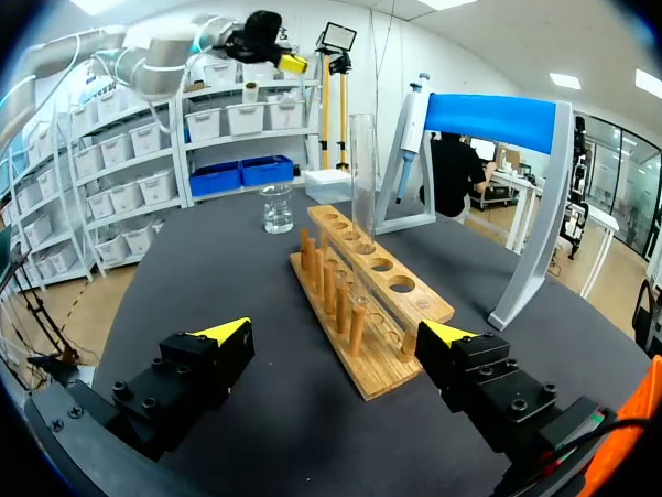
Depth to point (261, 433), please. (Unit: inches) About 5.4 in.
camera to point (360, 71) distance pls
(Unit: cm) Around 201.8 cm.
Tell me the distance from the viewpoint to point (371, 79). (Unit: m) About 2.107 m from the camera.
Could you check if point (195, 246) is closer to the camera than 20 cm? no
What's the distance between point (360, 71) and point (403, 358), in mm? About 2775 mm, straight-line.
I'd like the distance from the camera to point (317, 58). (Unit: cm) Its depth is about 140.9 cm.
